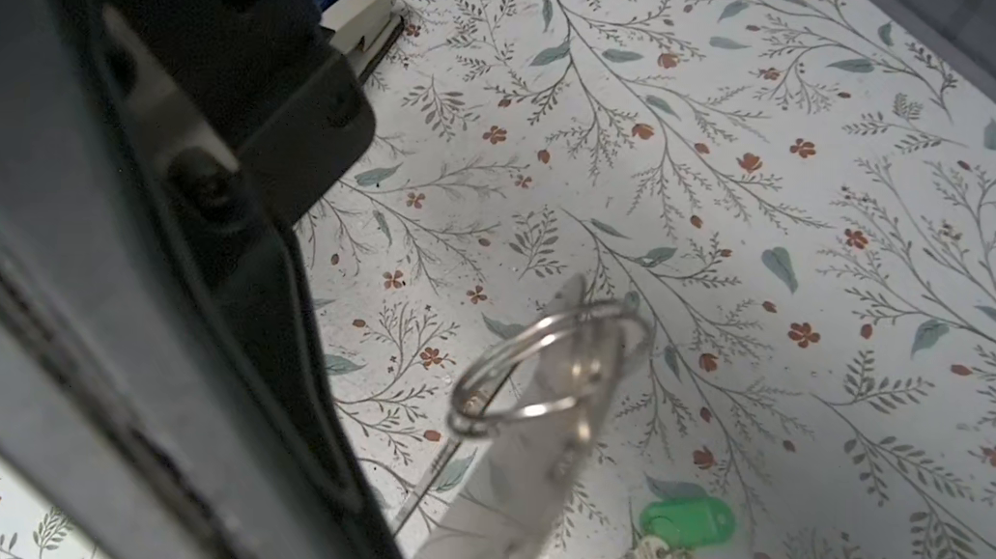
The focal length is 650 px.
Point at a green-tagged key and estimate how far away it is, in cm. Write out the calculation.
Pixel: (691, 523)
Endpoints: (640, 527), (734, 520)
Span in pixels = √((734 - 640)² + (527 - 520)²) = 94 px
True span ≈ 5.0 cm
Distance = focal length · true span / span in pixels = 650 · 5.0 / 94 = 34.6 cm
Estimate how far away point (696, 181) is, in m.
0.445
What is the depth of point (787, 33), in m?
0.509
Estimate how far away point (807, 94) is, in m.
0.477
